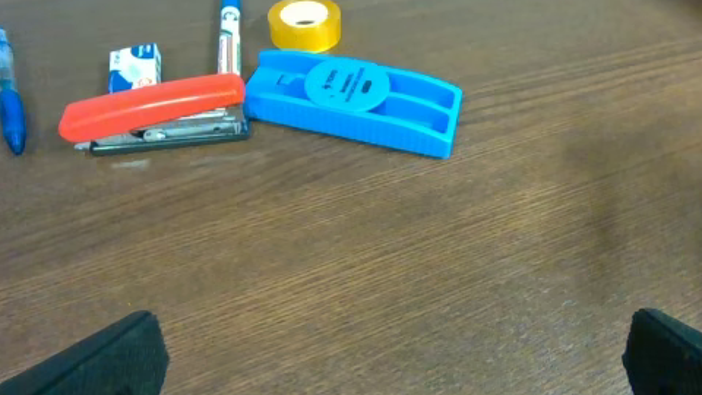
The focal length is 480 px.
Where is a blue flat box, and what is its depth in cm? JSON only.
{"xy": [354, 103], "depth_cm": 29.0}
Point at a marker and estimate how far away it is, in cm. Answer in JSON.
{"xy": [230, 27], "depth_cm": 35.4}
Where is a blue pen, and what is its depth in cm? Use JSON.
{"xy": [6, 92], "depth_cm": 30.0}
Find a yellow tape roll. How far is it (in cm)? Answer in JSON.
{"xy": [304, 22], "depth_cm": 35.6}
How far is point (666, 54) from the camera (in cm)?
39.6
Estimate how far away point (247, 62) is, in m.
0.35
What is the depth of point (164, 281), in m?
0.24
